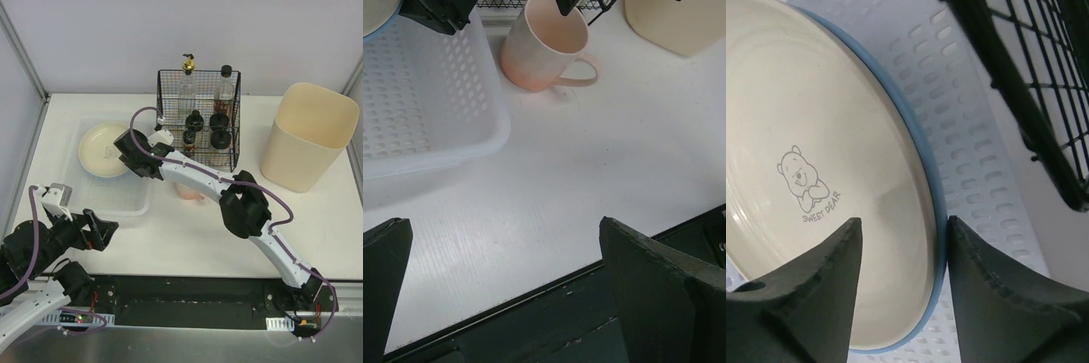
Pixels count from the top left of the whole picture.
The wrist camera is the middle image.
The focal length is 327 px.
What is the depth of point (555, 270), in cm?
39.5
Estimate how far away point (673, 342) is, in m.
0.081
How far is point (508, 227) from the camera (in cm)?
38.8
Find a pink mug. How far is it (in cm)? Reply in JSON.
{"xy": [541, 49], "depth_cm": 36.9}
